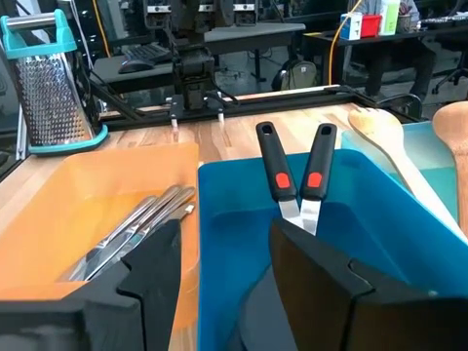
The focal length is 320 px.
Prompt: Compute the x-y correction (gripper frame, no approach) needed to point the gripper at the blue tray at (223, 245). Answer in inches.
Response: right by 0.6, down by 5.3

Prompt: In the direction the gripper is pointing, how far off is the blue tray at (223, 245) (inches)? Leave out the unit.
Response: 7.9

